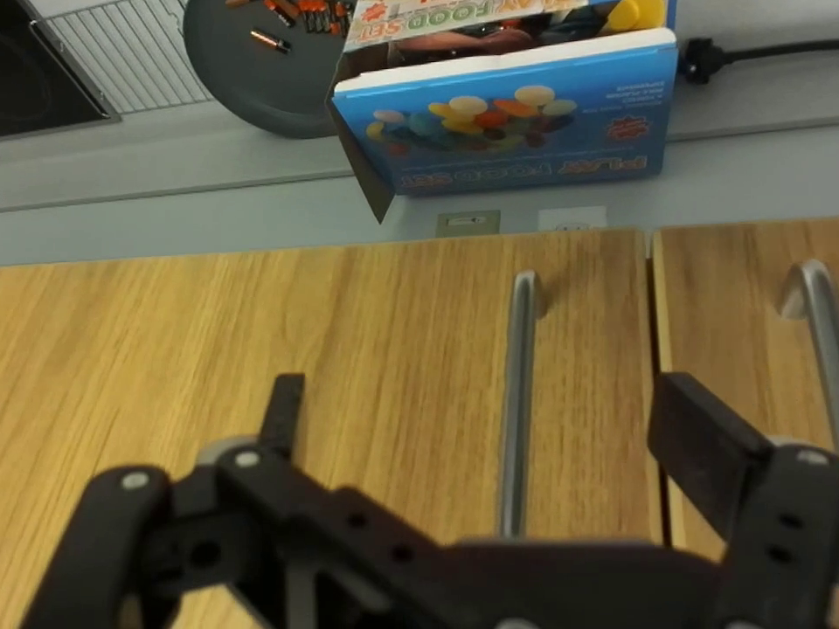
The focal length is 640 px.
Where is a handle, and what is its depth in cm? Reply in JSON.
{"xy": [527, 300], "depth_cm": 22.9}
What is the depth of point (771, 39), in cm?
68.2
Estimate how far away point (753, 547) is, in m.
0.086
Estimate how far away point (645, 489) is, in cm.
19.8
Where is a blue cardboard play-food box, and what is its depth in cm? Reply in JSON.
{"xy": [546, 114], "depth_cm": 58.0}
